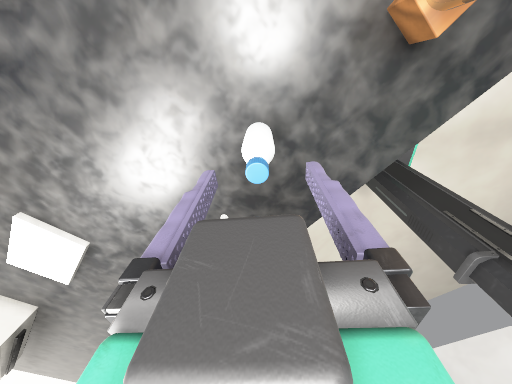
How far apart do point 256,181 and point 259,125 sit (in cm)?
13.4

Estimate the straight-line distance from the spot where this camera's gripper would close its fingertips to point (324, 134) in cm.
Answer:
22.1

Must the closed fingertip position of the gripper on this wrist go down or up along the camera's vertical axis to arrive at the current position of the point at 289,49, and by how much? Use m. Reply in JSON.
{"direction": "up", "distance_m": 0.193}

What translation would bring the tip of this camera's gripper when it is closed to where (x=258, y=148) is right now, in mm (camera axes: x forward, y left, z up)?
(59, 1, 37)

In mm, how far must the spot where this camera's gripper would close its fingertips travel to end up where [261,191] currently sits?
230

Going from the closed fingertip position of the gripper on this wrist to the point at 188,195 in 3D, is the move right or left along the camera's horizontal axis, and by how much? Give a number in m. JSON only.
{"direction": "left", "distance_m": 0.051}

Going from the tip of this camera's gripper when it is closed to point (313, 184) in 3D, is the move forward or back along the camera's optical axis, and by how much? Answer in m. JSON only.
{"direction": "back", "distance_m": 0.031}

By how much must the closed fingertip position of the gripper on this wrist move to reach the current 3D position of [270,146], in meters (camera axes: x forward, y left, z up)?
(0.076, -0.015, 0.044)

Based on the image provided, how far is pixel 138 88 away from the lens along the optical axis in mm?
301

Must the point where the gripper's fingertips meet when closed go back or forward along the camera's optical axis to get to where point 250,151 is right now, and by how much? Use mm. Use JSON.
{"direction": "forward", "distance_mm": 60}

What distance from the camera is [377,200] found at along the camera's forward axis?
54.42 inches

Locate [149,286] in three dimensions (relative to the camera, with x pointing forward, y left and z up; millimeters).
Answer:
(60, 35, -31)

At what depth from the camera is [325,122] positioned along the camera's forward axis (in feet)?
1.054

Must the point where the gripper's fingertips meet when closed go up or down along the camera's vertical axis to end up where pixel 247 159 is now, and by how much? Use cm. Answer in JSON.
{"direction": "up", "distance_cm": 2.4}

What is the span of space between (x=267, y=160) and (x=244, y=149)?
40 mm

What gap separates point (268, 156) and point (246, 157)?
1.09 inches

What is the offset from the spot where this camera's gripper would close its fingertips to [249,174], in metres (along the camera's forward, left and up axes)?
(0.032, 0.011, 0.003)

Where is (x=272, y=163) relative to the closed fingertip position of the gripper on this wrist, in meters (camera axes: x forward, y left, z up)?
(0.195, -0.029, 0.040)

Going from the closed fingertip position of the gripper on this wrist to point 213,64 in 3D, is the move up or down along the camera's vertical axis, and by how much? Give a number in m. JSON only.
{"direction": "up", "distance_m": 0.179}

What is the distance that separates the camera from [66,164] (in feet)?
1.231
